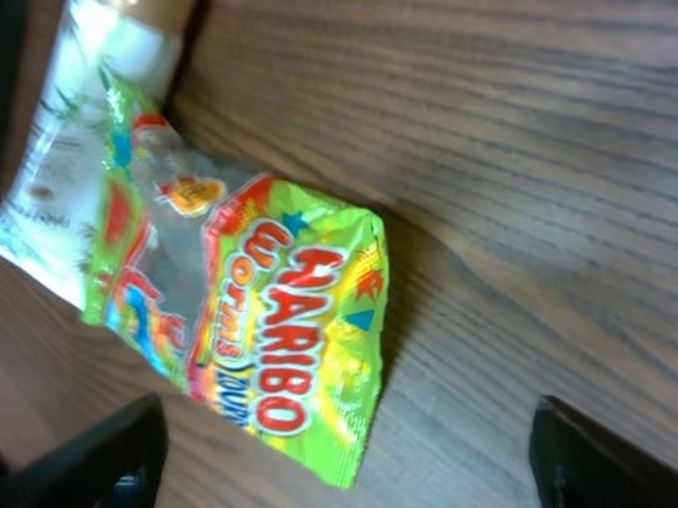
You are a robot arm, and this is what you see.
What is the Euclidean distance between the surface at (619, 274) and the surface at (238, 59)?

about 19.0 cm

farther from camera: the surface at (619, 274) or the surface at (455, 408)?

the surface at (455, 408)

Order the surface at (17, 167) and the surface at (230, 284) by distance to the camera: which is closest?

the surface at (230, 284)

Of the two, the surface at (103, 370) and the surface at (140, 332), which is closest to the camera?

the surface at (140, 332)

What's the camera's distance to the surface at (238, 59)?

about 22.3 cm

I need the actual distance from the surface at (455, 408) to the surface at (103, 370), not the on-screen one.

about 23.9 cm

In three-dimensional space, how far apart are the surface at (140, 332) and the surface at (230, 284)?

about 9.0 cm

